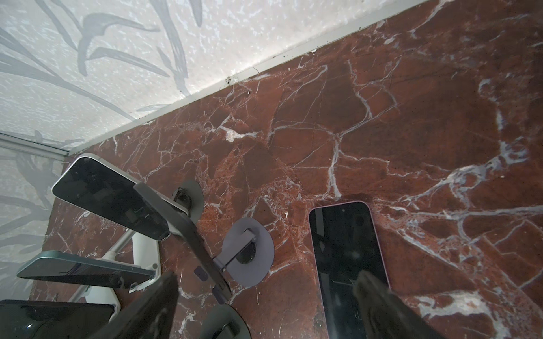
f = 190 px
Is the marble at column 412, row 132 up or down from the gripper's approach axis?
Up
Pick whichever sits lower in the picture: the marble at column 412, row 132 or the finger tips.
The finger tips
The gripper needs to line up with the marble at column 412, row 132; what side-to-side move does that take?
Right 17.0 centimeters
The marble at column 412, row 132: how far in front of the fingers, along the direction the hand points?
15.7 centimeters
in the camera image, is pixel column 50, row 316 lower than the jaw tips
Yes
